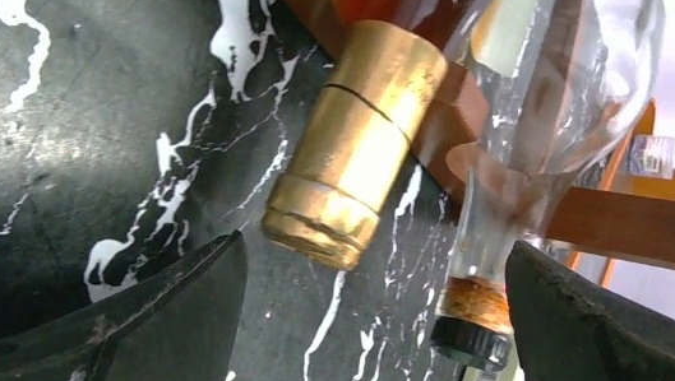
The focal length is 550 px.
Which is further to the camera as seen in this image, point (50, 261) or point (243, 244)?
point (243, 244)

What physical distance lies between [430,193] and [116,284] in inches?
6.65

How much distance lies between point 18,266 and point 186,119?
0.169 feet

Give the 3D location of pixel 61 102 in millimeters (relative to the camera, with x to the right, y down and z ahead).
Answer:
(-57, -18, 118)

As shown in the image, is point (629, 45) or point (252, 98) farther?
point (629, 45)

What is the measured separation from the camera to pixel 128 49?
0.129 metres

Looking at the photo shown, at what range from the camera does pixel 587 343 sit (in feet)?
0.293

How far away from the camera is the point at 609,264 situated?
0.727 meters

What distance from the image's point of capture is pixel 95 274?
13.0cm

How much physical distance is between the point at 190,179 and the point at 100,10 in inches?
1.83

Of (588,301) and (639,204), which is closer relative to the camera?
(588,301)

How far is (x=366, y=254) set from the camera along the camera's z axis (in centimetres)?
23.0

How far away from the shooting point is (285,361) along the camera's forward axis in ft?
0.639

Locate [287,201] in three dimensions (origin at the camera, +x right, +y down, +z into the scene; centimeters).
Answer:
(-1.2, 0.3, 14.2)

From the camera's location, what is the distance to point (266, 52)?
0.539 ft

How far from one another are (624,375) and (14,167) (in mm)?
115

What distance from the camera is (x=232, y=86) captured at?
15.6cm

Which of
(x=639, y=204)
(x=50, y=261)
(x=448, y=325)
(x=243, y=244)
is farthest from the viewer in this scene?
(x=639, y=204)

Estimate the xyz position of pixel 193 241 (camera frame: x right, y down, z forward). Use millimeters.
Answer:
(-39, 14, 153)

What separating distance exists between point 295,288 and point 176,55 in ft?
0.295

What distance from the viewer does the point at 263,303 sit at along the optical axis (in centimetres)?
18.1

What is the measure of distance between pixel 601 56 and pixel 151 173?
17.3 centimetres

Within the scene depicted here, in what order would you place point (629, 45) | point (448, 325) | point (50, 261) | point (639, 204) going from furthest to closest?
point (639, 204), point (629, 45), point (448, 325), point (50, 261)
